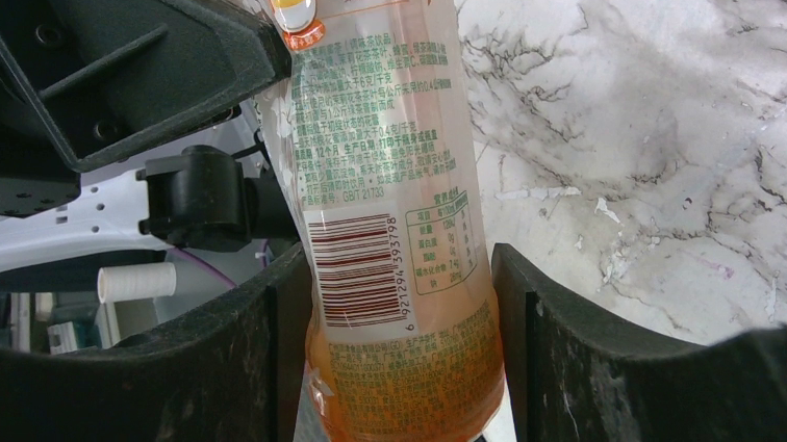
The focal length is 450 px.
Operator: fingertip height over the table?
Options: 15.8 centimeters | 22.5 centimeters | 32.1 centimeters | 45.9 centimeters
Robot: 15.8 centimeters
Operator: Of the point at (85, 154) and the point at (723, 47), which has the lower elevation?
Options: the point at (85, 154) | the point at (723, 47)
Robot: the point at (723, 47)
